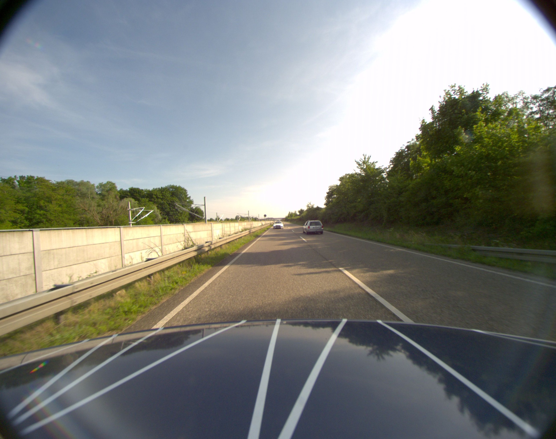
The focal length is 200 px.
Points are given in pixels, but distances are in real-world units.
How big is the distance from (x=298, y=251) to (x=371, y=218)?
552 inches

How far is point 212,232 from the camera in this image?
29.0 meters

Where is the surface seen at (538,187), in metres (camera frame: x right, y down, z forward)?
(10.39, -1.39, 7.82)

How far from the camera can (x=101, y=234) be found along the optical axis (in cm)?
1284

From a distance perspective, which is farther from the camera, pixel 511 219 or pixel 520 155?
pixel 511 219

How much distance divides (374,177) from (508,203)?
15475mm

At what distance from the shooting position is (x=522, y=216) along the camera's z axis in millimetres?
8074

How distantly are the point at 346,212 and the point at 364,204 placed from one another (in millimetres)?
6094

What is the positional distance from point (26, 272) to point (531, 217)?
71.4 ft

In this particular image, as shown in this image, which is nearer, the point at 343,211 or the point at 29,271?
the point at 29,271

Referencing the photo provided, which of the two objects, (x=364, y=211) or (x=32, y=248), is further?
(x=364, y=211)

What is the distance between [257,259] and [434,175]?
12973 millimetres

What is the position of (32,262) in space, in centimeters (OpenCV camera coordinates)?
(-1159, 191, 918)

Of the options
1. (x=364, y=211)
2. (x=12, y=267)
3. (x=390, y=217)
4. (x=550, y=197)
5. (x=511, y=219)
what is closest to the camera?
(x=550, y=197)

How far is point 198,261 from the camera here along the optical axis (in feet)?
22.6

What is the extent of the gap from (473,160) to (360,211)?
17197 millimetres

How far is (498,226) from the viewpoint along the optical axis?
366 inches

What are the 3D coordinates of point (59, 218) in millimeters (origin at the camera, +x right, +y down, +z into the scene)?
(-59270, -763, 52639)

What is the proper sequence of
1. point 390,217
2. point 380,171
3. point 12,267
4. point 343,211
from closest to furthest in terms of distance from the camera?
1. point 12,267
2. point 390,217
3. point 380,171
4. point 343,211

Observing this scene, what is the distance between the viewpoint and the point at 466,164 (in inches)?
376

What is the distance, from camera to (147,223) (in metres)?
70.1

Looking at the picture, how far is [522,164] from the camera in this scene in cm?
777

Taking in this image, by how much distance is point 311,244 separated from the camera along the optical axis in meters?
12.9
